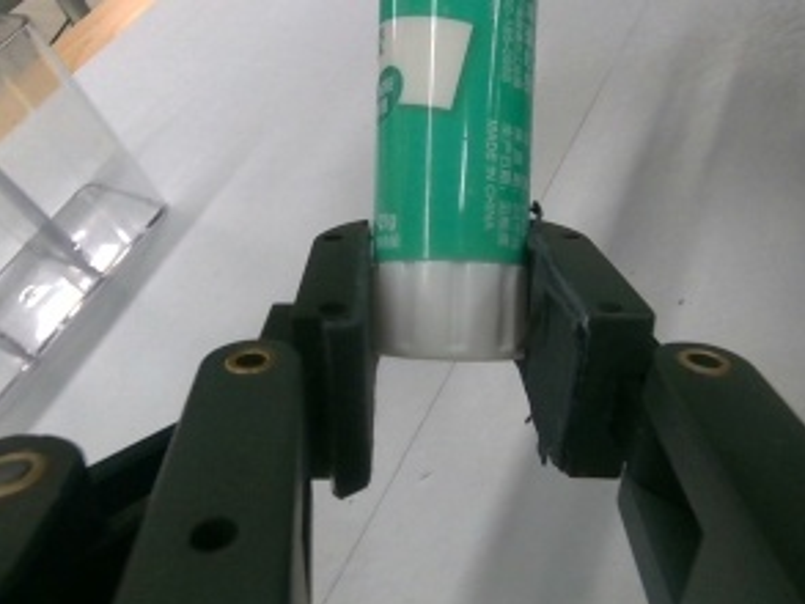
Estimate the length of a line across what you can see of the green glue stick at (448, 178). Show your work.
Actual size ≈ 2.1 cm
Edges: (377, 176), (528, 181)
Size in the image = √((528 - 377)² + (181 - 176)²) = 151 px
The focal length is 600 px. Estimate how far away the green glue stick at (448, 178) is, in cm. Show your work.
Distance from the camera = focal length × actual size / size in the image = 600 × 2.1 / 151 = 8.3 cm
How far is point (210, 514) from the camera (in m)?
0.048
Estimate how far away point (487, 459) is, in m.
0.165
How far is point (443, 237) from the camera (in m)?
0.078
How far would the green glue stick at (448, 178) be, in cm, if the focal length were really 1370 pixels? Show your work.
Distance from the camera = focal length × actual size / size in the image = 1370 × 2.1 / 151 = 19.1 cm
